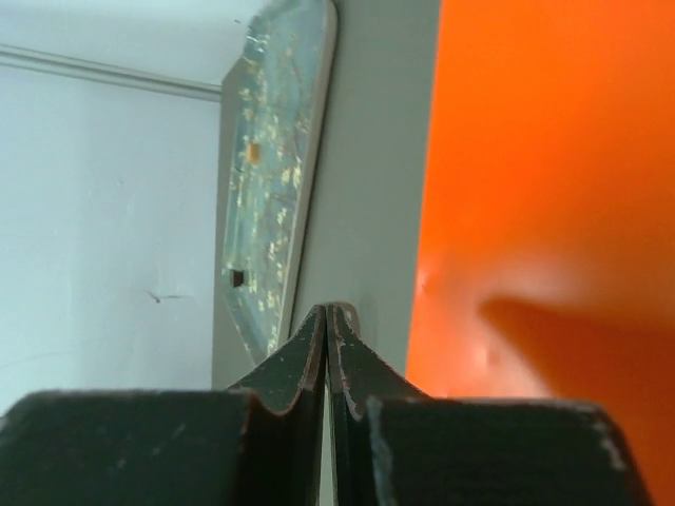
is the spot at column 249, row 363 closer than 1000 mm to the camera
yep
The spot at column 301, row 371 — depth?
~86 mm
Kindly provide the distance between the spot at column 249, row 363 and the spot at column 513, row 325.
~568 mm
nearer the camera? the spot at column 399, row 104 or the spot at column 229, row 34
the spot at column 399, row 104
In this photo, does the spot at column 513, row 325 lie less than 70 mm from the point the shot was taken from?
nope
